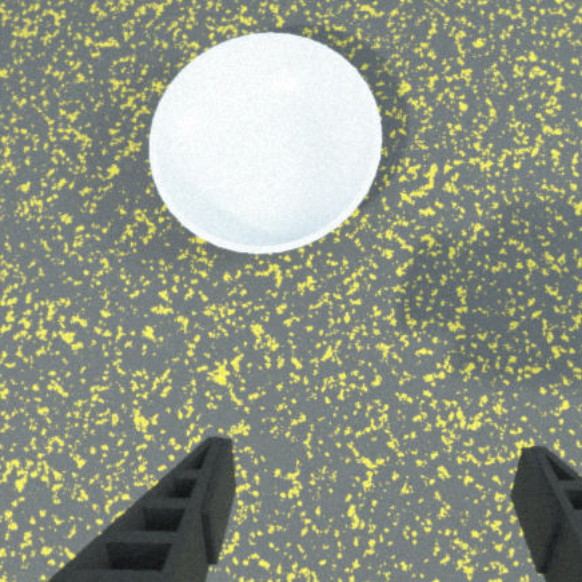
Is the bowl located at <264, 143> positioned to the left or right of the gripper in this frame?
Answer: Hmm, left.
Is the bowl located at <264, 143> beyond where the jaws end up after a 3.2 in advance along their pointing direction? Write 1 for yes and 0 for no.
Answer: 1
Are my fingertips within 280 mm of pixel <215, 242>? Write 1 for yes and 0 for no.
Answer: 1
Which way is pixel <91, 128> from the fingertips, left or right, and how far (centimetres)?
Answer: Best guess: 13.8 cm left.
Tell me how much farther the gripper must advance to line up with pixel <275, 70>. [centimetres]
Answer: Something like 15.8 cm.
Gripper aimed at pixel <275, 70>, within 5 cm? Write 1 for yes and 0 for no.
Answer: 0
